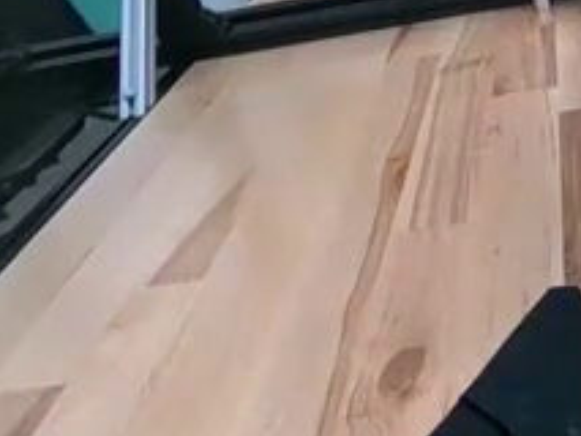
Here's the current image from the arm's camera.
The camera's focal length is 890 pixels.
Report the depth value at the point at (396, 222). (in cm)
Somewhere near 47.1 centimetres.
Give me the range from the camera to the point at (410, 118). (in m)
0.580 metres, roughly.
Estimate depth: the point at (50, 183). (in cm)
Close to 67.2 centimetres.
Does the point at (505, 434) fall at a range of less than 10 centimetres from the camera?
yes
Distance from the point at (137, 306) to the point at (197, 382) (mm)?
Close to 86 millimetres.
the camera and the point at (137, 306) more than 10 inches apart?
yes
